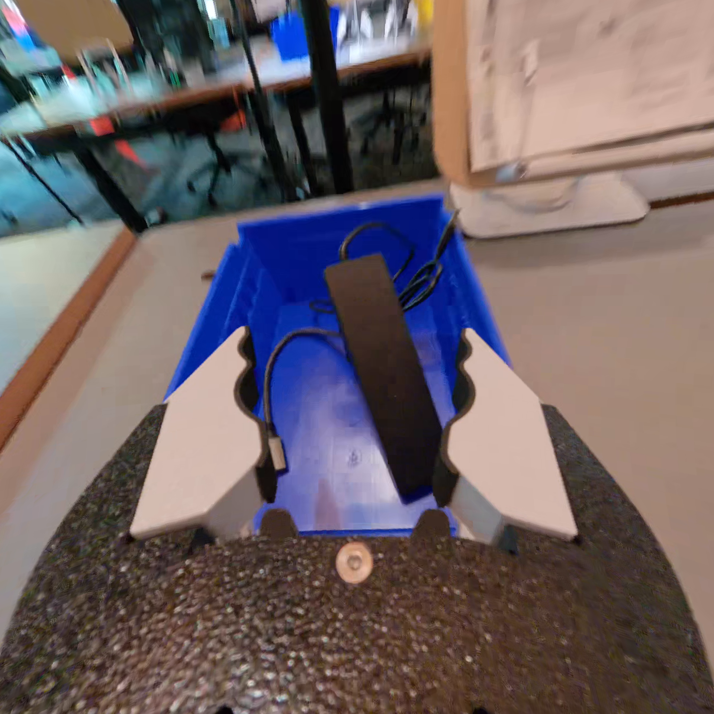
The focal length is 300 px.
Is the blue bin located at 247,293 nearer than 64 cm to the camera or not?
Yes

Let me check the distance from the blue bin located at 247,293 to point 154,95.
They're about 156.5 cm apart.

what is distance of point 118,219 to the camera
That's 228.6 cm.

What depth would a depth sensor at the camera report for point 21,259?
The depth is 50.3 cm.

How far from the camera would you say point 154,95 is?
That's 124.1 cm.

Estimate the distance that separates point 118,219 and point 388,160.
I'd say 209.2 cm.

Which of these is closer to the viewer: point 504,627 or point 275,146?
Point 504,627, I think.

In this picture, how far from the camera is point 403,60?
Maybe 112.9 cm.

